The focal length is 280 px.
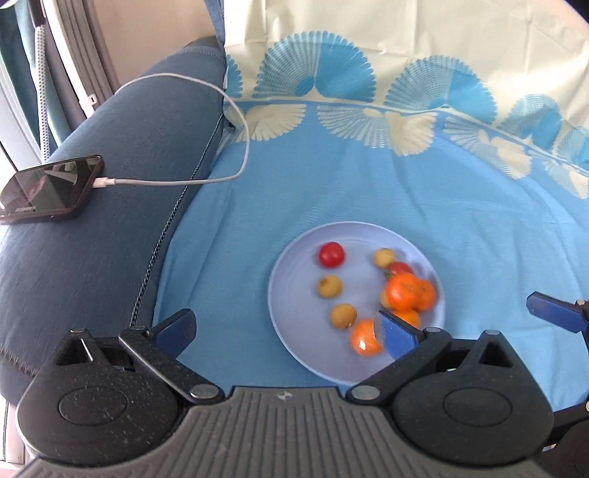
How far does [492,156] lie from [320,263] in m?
0.476

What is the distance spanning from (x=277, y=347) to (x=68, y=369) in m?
0.231

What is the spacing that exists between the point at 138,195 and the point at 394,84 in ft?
1.727

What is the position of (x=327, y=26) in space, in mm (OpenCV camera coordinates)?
(79, -436, 410)

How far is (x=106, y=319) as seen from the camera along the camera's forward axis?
208 mm

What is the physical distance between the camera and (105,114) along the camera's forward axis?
0.284m

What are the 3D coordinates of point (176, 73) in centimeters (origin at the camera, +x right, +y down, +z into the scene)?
(-19.3, -30.1, 37.9)

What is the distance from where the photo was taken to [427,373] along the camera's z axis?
2.82 inches

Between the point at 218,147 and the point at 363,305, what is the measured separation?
1.241ft

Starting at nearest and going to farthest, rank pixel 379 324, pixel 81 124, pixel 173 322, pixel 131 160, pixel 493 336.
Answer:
pixel 493 336 → pixel 173 322 → pixel 379 324 → pixel 131 160 → pixel 81 124

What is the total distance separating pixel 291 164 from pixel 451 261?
0.287 metres

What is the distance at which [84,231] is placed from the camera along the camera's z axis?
0.649 ft

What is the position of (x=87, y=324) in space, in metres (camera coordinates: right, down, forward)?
(-0.172, 0.067, 0.183)

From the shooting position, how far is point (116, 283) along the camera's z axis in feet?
0.745

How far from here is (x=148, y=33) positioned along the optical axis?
1.828 ft

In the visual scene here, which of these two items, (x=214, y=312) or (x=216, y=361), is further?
(x=214, y=312)

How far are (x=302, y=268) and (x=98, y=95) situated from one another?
2.749ft

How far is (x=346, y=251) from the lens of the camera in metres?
0.329

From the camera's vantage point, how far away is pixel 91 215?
0.205m

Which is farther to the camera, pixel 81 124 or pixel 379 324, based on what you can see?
pixel 81 124

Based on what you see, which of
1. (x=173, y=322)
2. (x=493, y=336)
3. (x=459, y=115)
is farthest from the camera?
(x=459, y=115)

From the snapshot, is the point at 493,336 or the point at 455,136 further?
the point at 455,136

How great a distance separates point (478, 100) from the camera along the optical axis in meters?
0.430
